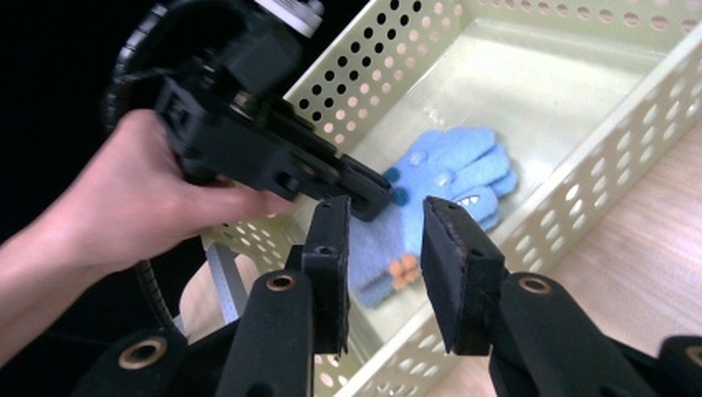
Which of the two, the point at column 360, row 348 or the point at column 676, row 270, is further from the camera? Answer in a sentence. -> The more distant is the point at column 360, row 348.
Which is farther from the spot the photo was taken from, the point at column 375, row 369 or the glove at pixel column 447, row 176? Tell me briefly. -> The glove at pixel column 447, row 176, I'd say.
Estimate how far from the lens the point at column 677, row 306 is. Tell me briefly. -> Maybe 6.2 inches.
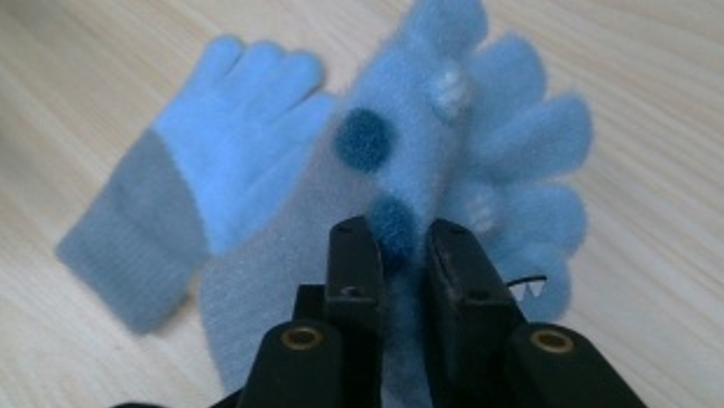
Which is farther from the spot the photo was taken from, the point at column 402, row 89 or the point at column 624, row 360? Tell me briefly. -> The point at column 624, row 360, I'd say.
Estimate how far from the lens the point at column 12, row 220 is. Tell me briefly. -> Maybe 8.8 inches.
